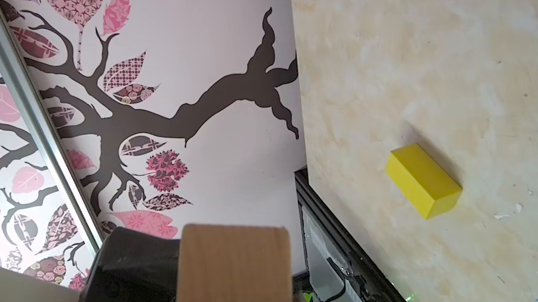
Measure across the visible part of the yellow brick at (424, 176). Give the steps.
True span ≈ 4.0 cm
Edges: (405, 196), (437, 164)
Span in pixels = sqrt((437 - 405)^2 + (196 - 164)^2) = 45 px
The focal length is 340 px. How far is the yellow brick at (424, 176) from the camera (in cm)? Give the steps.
Depth = focal length * true span / span in pixels = 340 * 4.0 / 45 = 30.2 cm
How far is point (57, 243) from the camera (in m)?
0.667
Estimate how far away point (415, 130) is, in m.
0.333
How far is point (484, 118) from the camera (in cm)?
25.5
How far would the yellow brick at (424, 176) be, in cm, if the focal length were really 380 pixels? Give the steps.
Depth = focal length * true span / span in pixels = 380 * 4.0 / 45 = 33.8 cm
